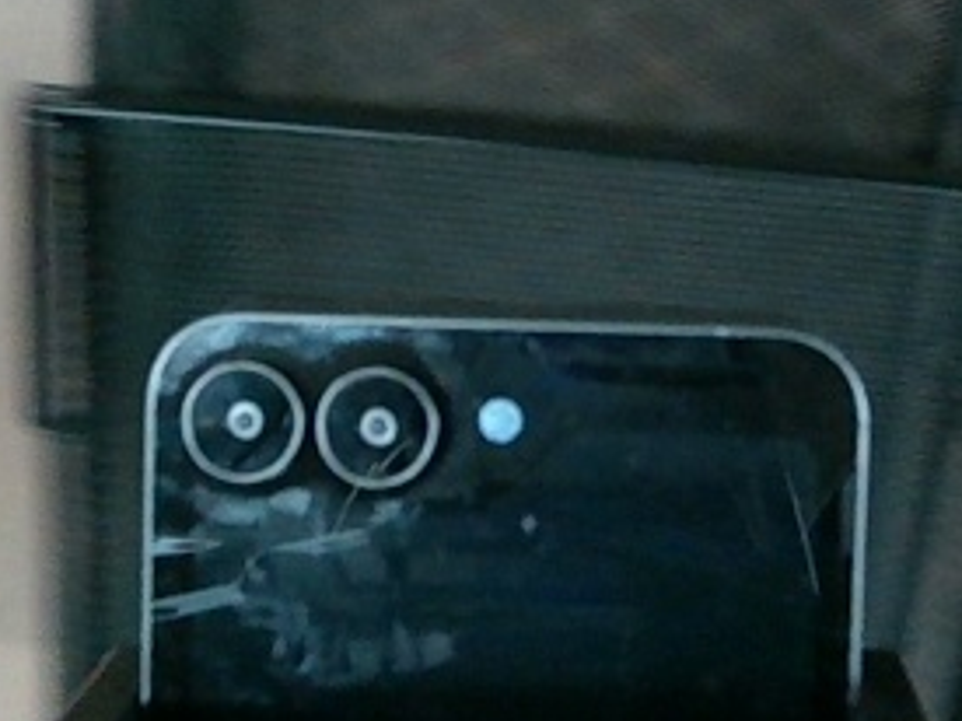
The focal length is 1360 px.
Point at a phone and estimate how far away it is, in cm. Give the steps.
Pixel: (501, 642)
Edges: (146, 677), (853, 688)
Size in the image = √((853 − 146)² + (688 − 677)²) = 707 px
Actual size ≈ 7.4 cm
Distance = focal length × actual size / size in the image = 1360 × 7.4 / 707 = 14.2 cm
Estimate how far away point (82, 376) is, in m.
0.34
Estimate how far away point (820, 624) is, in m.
0.14
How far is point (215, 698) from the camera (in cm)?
14.0
